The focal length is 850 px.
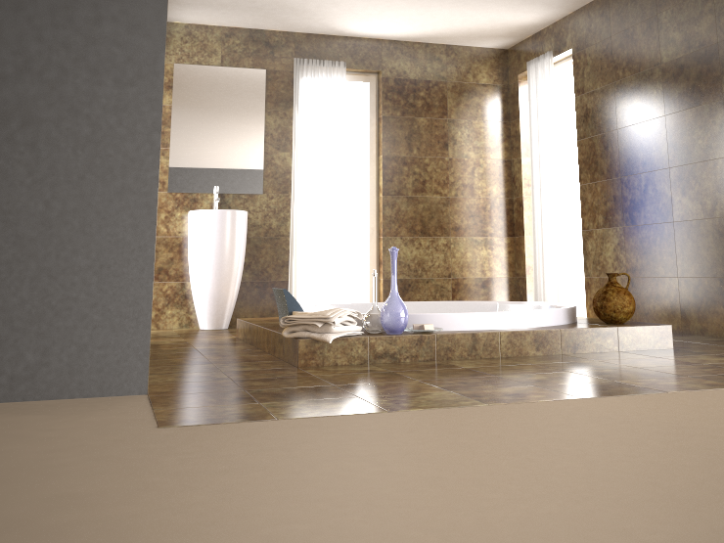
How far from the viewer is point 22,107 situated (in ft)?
10.1

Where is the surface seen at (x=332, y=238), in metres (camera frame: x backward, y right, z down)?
(-7.32, -0.25, -0.29)

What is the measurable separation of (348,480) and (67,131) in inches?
74.6

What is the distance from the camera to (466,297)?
302 inches

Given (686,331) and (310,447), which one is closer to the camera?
(310,447)

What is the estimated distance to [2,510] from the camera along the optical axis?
172 centimetres

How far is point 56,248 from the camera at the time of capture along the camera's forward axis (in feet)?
10.3

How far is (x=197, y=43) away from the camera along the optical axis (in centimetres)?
702

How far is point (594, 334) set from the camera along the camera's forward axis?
14.5 feet

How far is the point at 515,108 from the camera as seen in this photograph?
771 cm

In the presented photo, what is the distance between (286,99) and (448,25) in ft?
5.07

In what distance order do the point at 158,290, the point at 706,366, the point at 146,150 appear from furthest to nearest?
the point at 158,290
the point at 706,366
the point at 146,150

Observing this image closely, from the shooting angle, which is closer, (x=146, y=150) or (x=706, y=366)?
(x=146, y=150)

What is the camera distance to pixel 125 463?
6.86ft

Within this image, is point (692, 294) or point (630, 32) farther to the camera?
point (630, 32)

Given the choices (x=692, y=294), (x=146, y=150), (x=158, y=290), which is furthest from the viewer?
(x=158, y=290)

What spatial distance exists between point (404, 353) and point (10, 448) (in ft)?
7.00

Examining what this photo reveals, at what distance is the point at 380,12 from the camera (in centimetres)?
666

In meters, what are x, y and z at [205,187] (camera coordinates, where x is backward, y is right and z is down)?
(-7.05, -1.28, -0.69)

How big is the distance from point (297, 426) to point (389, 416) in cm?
29

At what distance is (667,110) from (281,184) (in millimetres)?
3253

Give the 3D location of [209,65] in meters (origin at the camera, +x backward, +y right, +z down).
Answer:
(-7.05, -1.30, -1.73)

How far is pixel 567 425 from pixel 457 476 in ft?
2.19
